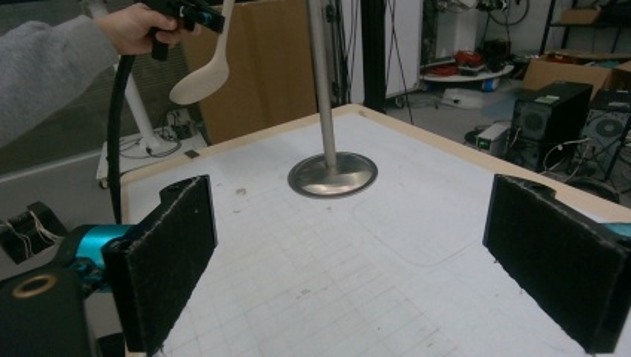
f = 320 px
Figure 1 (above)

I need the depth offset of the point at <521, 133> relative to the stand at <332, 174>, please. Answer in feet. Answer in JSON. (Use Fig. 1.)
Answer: {"answer_ft": 3.7}
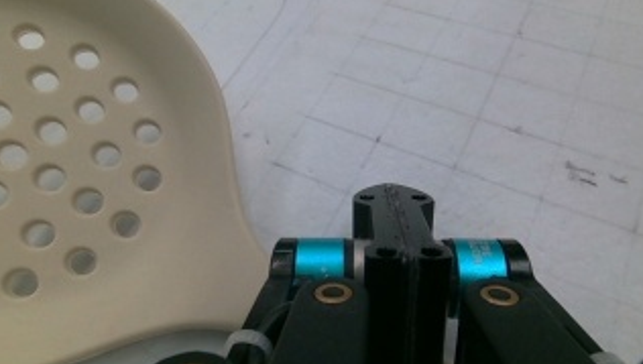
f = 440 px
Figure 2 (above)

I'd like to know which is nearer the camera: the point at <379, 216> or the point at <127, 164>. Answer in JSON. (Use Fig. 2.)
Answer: {"answer": "point at <379, 216>"}
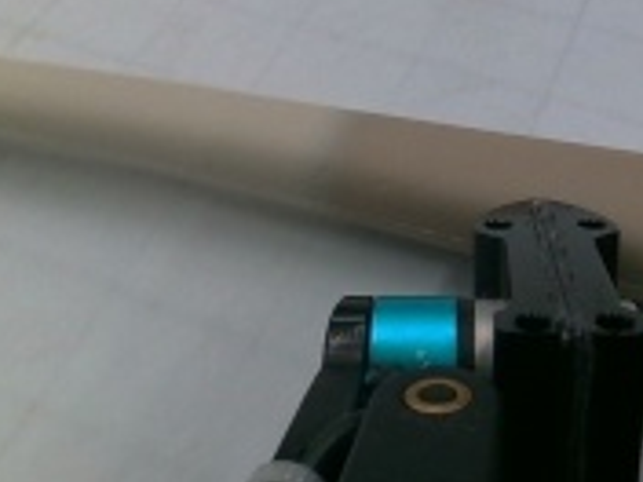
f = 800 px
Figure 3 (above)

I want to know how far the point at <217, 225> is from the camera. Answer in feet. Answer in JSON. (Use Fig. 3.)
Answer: {"answer_ft": 0.4}
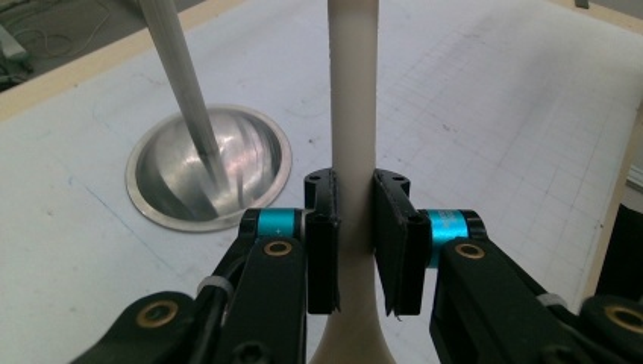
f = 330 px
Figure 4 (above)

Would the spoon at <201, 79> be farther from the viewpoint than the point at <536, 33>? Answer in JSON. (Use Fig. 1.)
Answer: {"answer": false}
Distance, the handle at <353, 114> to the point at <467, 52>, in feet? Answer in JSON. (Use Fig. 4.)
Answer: {"answer_ft": 1.4}
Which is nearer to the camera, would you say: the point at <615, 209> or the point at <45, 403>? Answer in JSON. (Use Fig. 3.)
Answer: {"answer": "point at <615, 209>"}
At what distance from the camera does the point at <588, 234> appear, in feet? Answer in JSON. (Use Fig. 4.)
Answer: {"answer_ft": 0.9}
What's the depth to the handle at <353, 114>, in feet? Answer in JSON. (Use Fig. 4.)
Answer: {"answer_ft": 0.3}
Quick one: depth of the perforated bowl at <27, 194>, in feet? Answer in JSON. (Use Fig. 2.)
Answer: {"answer_ft": 0.3}
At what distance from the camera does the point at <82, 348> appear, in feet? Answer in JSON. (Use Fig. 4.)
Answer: {"answer_ft": 0.7}
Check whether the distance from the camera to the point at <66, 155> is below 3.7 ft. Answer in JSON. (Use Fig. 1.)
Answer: {"answer": false}
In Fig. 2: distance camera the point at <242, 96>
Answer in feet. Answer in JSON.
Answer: {"answer_ft": 0.5}
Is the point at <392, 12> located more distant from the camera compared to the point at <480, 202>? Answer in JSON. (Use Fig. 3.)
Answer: {"answer": true}
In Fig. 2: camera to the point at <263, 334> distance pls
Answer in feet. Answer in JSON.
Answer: {"answer_ft": 0.2}
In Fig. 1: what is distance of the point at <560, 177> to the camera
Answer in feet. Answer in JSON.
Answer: {"answer_ft": 5.1}
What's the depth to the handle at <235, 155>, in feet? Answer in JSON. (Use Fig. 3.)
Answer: {"answer_ft": 0.4}
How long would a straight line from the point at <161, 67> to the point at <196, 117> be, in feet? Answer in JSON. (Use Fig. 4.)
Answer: {"answer_ft": 0.6}
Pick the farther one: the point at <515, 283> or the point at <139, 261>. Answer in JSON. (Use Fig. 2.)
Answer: {"answer": "point at <139, 261>"}
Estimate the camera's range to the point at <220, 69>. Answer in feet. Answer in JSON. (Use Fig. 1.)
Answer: {"answer_ft": 1.7}
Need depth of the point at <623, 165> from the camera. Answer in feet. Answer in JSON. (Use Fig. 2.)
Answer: {"answer_ft": 0.4}
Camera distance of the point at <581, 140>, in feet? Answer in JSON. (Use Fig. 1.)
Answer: {"answer_ft": 5.0}
